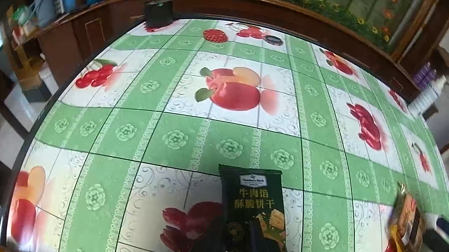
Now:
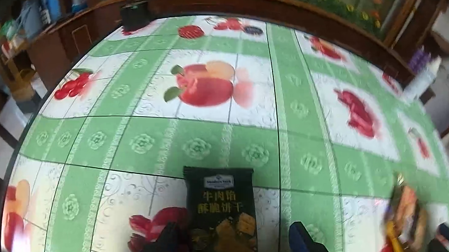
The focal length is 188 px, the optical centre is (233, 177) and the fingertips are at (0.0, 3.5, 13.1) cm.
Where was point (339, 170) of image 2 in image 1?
[352, 177]
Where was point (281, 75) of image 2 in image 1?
[301, 85]
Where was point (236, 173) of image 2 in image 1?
[267, 173]
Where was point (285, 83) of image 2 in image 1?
[305, 94]
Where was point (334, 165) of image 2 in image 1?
[347, 172]
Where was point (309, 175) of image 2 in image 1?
[327, 180]
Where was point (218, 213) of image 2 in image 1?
[252, 209]
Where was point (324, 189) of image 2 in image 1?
[339, 193]
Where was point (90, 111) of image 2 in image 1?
[117, 103]
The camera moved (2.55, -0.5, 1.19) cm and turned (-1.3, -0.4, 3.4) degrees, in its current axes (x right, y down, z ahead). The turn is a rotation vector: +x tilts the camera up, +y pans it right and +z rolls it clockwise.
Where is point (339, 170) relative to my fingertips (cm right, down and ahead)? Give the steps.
In image 1: (352, 177)
Lens distortion: too large to triangulate
Depth ≈ 15.8 cm
Right of the camera ≈ 10.0 cm
Down from the camera ≈ -0.7 cm
From the fingertips = (right, down, depth) - fingertips = (10.0, -0.7, 15.8) - (0.0, 3.5, 13.1) = (10.0, -4.2, 2.7) cm
Between the fingers? no
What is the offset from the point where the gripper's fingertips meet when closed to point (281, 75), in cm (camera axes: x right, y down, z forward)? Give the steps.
In image 1: (301, 85)
Lens distortion: too large to triangulate
Depth ≈ 20.5 cm
Right of the camera ≈ 6.0 cm
Down from the camera ≈ -12.9 cm
From the fingertips = (right, down, depth) - fingertips = (6.0, -12.9, 20.5) - (0.0, 3.5, 13.1) = (6.0, -16.4, 7.4) cm
Between the fingers? no
